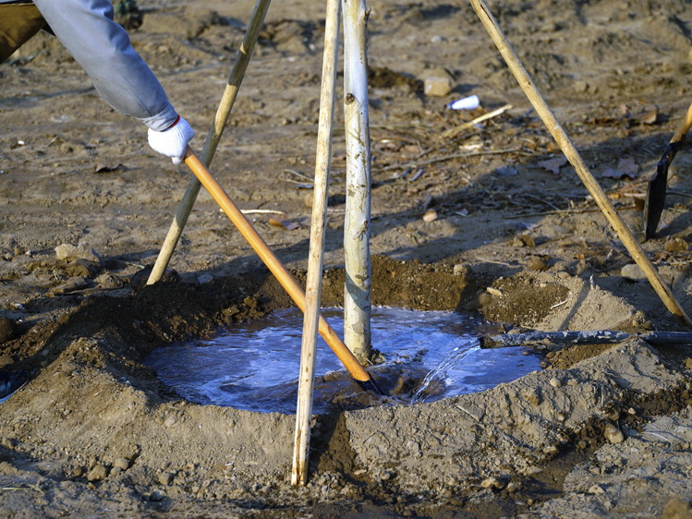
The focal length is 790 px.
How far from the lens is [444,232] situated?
5.08 metres

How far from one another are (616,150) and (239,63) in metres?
3.75

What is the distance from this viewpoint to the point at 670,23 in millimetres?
9349

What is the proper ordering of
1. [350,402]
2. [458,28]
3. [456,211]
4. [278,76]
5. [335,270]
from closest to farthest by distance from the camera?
[350,402]
[335,270]
[456,211]
[278,76]
[458,28]

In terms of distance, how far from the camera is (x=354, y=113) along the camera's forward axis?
322cm

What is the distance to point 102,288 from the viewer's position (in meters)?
4.26

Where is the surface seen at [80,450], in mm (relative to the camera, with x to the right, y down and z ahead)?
(-950, 683, 2839)

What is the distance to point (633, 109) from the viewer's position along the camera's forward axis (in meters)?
7.21

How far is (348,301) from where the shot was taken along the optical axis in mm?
3485

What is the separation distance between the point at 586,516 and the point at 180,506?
4.18ft

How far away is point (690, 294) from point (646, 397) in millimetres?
1190

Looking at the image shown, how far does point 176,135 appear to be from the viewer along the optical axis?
2984 millimetres

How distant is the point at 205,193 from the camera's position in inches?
228

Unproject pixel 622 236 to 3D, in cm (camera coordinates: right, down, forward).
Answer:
(123, -10, 354)

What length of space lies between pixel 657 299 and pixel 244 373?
2134mm

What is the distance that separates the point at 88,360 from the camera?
3.25 metres

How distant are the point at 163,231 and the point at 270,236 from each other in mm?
714

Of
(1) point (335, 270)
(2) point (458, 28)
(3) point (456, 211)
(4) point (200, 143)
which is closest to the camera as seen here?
(1) point (335, 270)

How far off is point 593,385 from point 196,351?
1.84 m

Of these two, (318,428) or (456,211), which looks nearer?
(318,428)

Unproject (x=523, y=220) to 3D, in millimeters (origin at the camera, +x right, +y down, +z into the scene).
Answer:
(1161, -257, 5212)

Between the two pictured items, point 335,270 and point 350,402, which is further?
point 335,270

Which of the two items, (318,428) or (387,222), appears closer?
(318,428)
